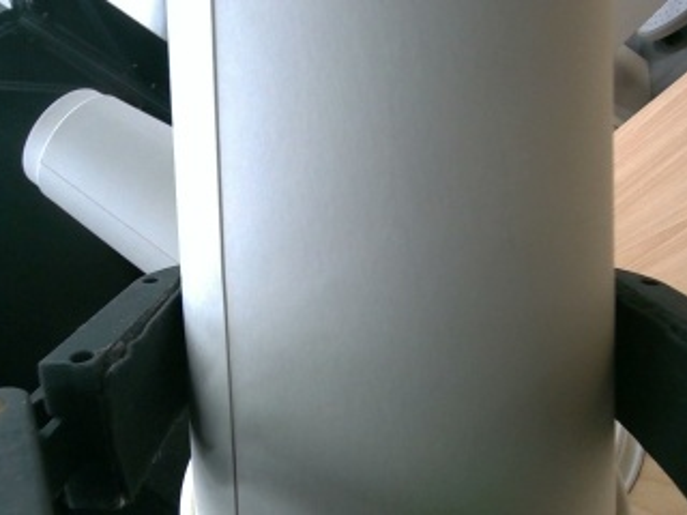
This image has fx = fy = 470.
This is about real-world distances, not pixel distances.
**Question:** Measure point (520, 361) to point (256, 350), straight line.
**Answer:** 37 mm

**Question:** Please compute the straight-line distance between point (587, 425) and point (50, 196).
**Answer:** 263 mm

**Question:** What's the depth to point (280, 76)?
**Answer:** 60 mm

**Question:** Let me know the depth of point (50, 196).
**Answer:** 244 mm

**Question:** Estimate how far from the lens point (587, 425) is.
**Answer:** 72 mm

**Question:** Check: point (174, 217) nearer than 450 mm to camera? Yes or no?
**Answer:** yes

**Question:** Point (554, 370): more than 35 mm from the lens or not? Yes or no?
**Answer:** yes

